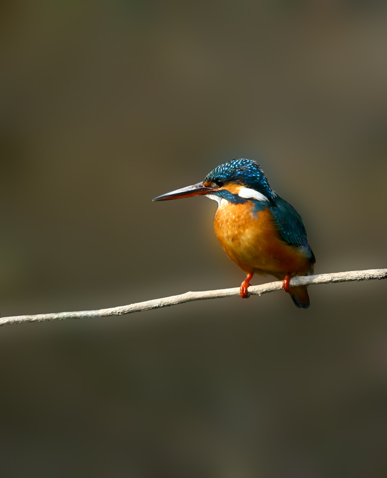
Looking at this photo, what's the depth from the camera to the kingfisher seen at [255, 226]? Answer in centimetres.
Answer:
That's 43.2 cm.
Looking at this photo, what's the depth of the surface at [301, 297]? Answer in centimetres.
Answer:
That's 47.9 cm.
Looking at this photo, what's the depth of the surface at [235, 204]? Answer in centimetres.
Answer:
That's 42.9 cm.
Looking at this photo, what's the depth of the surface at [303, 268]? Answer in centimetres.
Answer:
That's 45.7 cm.
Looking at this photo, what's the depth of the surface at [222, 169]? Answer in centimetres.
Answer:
That's 41.4 cm.
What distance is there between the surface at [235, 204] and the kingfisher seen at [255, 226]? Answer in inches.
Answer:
Straight line: 0.8 in.
